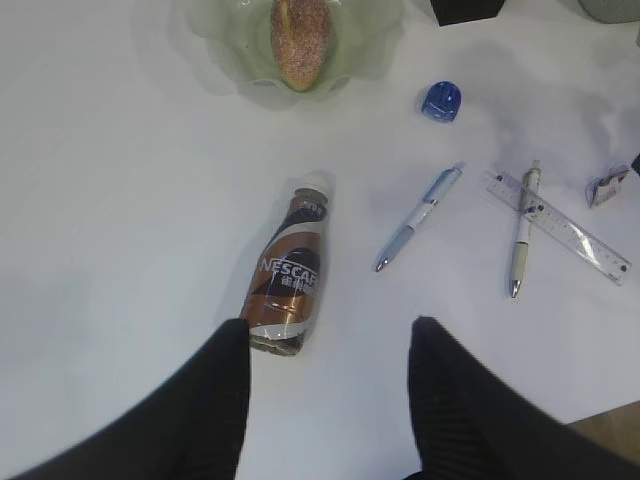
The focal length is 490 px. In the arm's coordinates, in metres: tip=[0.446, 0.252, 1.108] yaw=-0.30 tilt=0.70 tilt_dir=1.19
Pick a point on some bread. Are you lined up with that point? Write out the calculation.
Bread: at (301, 22)
Going straight down, the gripper lands at: (298, 380)
Gap right in the image ≈ -0.007 m
Gap up in the image ≈ 0.332 m
Image right, in the arm's axes = (cos(yaw), sin(yaw)) = (cos(-0.30), sin(-0.30)) = (0.955, -0.296)
Image up, in the arm's axes = (-sin(yaw), cos(yaw)) = (0.296, 0.955)
Move = gap right * image right + gap up * image up = -0.007 * (0.955, -0.296) + 0.332 * (0.296, 0.955) = (0.092, 0.319) m
Goal = tip + move = (0.446, 0.252) + (0.092, 0.319) = (0.538, 0.571) m
Distance to move = sqrt(0.092^2 + 0.319^2) = 0.332 m
Lined up (within 0.02 m)? 0.332 >= 0.02, so no
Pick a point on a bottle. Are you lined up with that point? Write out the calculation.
Bottle: at (285, 284)
Going straight down, the gripper lands at: (298, 380)
Gap right in the image ≈ -0.014 m
Gap up in the image ≈ 0.073 m
Image right, in the arm's axes = (cos(yaw), sin(yaw)) = (cos(-0.30), sin(-0.30)) = (0.955, -0.296)
Image up, in the arm's axes = (-sin(yaw), cos(yaw)) = (0.296, 0.955)
Move = gap right * image right + gap up * image up = -0.014 * (0.955, -0.296) + 0.073 * (0.296, 0.955) = (0.008, 0.074) m
Goal = tip + move = (0.446, 0.252) + (0.008, 0.074) = (0.454, 0.326) m
Distance to move = sqrt(0.008^2 + 0.074^2) = 0.074 m
Lined up (within 0.02 m)? 0.074 >= 0.02, so no
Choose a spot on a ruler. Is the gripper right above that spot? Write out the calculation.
Ruler: at (503, 185)
Going straight down, the gripper lands at: (298, 380)
Gap right in the image ≈ 0.204 m
Gap up in the image ≈ 0.192 m
Image right, in the arm's axes = (cos(yaw), sin(yaw)) = (cos(-0.30), sin(-0.30)) = (0.955, -0.296)
Image up, in the arm's axes = (-sin(yaw), cos(yaw)) = (0.296, 0.955)
Move = gap right * image right + gap up * image up = 0.204 * (0.955, -0.296) + 0.192 * (0.296, 0.955) = (0.252, 0.123) m
Goal = tip + move = (0.446, 0.252) + (0.252, 0.123) = (0.698, 0.375) m
Distance to move = sqrt(0.252^2 + 0.123^2) = 0.280 m
Lined up (within 0.02 m)? 0.280 >= 0.02, so no
